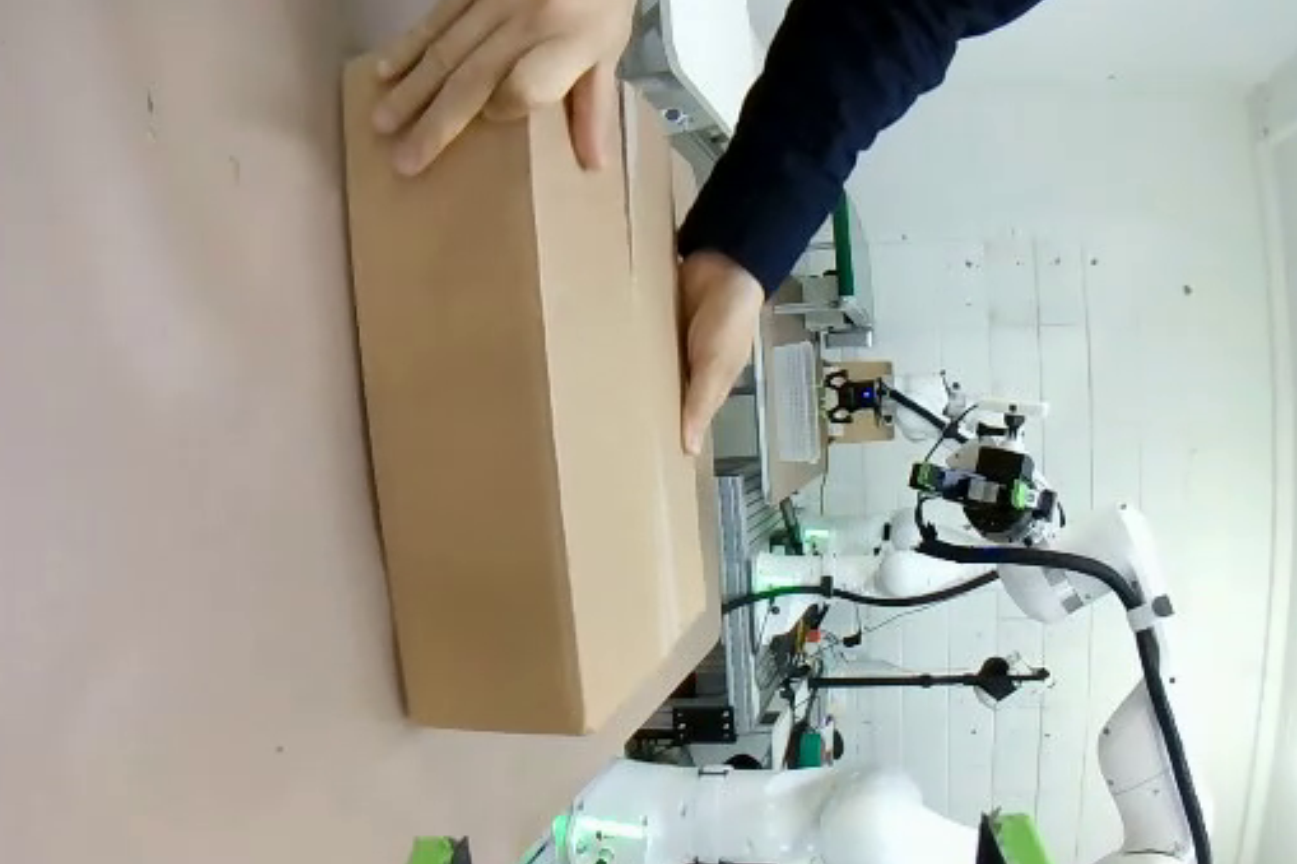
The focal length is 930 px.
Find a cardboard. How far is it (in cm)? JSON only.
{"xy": [546, 511], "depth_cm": 42.1}
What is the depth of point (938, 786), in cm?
362.7
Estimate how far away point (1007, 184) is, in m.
2.950
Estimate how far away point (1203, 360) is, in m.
2.887
